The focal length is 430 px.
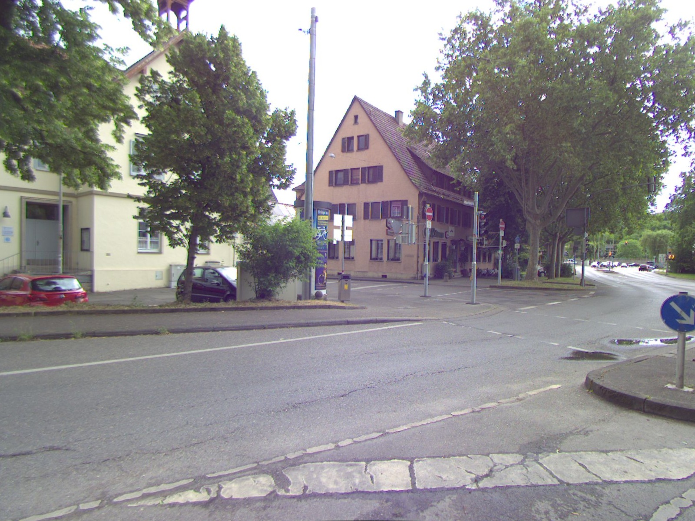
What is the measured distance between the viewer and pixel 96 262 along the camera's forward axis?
2121cm

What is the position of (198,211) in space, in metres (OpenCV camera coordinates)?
(-3.91, -1.25, 11.52)

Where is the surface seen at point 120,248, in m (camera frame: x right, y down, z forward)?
(-11.25, -0.57, 21.91)

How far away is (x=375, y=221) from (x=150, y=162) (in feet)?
79.7

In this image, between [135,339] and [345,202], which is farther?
[345,202]

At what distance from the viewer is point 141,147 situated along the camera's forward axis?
12.7m

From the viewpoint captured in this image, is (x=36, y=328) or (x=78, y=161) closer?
(x=36, y=328)

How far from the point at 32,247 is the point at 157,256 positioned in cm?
571

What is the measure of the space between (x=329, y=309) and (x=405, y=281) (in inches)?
665

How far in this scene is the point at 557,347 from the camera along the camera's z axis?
7509mm

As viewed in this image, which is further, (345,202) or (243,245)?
(345,202)

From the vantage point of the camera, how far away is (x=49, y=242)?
22706 mm

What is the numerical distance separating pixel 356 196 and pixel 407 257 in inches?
269

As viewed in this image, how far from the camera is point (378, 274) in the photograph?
3380 cm

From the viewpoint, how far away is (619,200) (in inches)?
1522

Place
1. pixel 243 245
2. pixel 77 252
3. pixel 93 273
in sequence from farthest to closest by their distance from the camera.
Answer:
1. pixel 77 252
2. pixel 93 273
3. pixel 243 245

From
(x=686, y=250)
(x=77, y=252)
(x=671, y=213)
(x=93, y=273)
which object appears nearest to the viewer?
(x=93, y=273)

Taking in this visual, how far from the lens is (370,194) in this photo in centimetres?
3452

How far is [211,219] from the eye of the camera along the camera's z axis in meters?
13.1

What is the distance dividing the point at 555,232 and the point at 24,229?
43.8 metres

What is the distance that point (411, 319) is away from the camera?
10475 millimetres

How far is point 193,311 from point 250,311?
1.25 m

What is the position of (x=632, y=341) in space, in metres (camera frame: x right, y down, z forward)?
(5.74, 1.56, 8.27)
